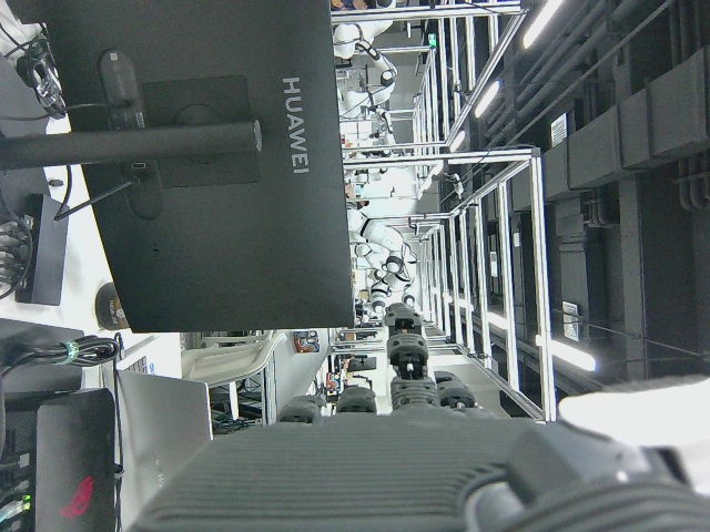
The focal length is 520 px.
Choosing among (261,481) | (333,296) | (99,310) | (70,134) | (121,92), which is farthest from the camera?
(99,310)

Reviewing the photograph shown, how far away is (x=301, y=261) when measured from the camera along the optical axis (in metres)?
0.668

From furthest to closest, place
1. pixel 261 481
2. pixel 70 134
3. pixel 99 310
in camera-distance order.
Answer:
pixel 99 310 > pixel 70 134 > pixel 261 481

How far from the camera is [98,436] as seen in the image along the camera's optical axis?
688mm

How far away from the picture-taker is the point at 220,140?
54.9cm

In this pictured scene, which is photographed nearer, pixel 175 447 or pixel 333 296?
pixel 333 296

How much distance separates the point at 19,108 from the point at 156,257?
24.1 centimetres

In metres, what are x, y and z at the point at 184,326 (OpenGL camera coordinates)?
(-0.244, -0.080, -0.731)

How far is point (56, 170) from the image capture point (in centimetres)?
72.1

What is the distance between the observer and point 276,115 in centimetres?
59.5

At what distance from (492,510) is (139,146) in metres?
0.555

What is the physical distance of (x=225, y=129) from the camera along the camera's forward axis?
0.548 meters

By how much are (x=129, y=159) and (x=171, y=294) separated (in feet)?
0.713

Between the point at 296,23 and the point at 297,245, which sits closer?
the point at 296,23

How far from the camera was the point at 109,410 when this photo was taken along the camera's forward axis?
0.702 m

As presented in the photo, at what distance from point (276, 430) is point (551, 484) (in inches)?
2.27

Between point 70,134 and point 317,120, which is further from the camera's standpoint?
point 317,120

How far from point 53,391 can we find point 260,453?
0.686 metres

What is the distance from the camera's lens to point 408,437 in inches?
3.83

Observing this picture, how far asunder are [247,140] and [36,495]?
0.475 meters

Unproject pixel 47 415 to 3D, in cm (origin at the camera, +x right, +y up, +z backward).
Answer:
(-37.6, -17.7, -62.3)

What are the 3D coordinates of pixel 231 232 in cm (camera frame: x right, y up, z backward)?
(-16.0, 4.8, -66.0)

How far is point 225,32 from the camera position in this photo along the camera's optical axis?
1.857ft
